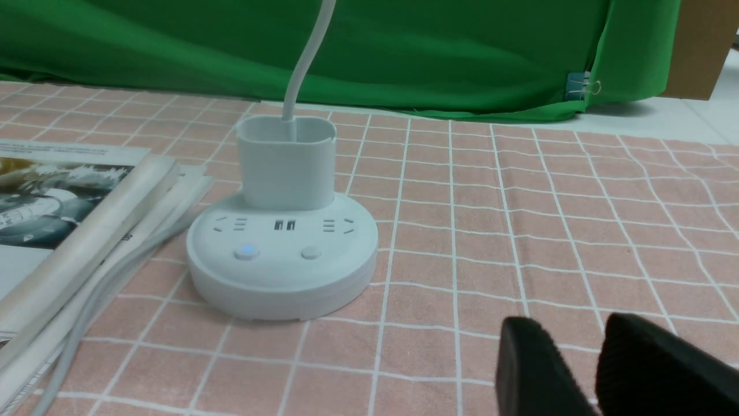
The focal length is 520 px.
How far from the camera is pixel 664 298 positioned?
1.213 feet

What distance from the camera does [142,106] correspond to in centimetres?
59.3

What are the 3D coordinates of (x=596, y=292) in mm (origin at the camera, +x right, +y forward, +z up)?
(153, 371, -53)

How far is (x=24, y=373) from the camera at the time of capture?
281 millimetres

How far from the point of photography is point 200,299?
346mm

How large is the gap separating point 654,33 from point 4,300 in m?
0.636

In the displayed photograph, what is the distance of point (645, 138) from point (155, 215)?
1.690ft

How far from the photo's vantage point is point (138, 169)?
0.408m

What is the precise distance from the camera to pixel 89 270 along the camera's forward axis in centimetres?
34.4

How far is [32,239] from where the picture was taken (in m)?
0.331

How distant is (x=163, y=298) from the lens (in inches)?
13.53

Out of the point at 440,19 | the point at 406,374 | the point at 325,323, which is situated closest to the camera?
the point at 406,374

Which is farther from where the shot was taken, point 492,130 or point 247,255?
point 492,130

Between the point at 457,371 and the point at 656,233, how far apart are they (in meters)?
0.238

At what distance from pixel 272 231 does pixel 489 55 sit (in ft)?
1.202

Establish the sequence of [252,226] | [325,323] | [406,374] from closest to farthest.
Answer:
[406,374] → [325,323] → [252,226]

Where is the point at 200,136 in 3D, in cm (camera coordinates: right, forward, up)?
(-18.6, 54.1, 8.4)

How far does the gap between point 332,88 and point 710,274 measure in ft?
1.426

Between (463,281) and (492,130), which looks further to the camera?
(492,130)

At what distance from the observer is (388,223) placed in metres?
0.429

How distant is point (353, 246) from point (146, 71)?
0.420m

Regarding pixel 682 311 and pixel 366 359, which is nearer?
pixel 366 359

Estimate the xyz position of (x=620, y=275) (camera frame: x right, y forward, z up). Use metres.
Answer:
(0.178, 0.389, -0.043)
